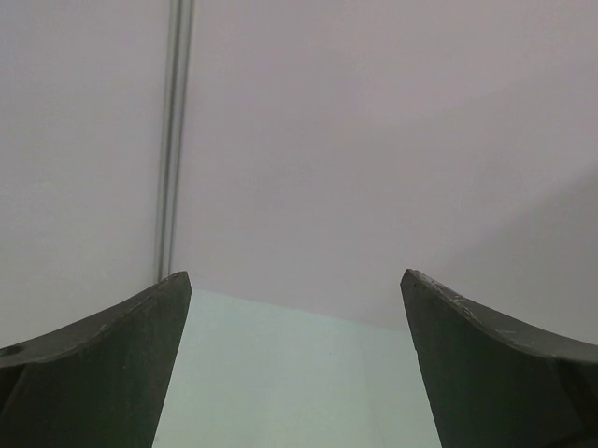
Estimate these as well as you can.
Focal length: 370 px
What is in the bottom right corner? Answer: It is a dark finger of the gripper.
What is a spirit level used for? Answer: It is used to check whether a surface is level or upright.
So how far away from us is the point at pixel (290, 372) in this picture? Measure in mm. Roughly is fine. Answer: 663
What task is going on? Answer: No clear task; the gripper looks empty.
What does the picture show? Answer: Two dark gripper fingers reach in from the bottom corners in front of plain, pale grey surfaces, with a thin vertical strip toward the left.
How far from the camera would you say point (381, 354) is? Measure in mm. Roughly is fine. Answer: 755
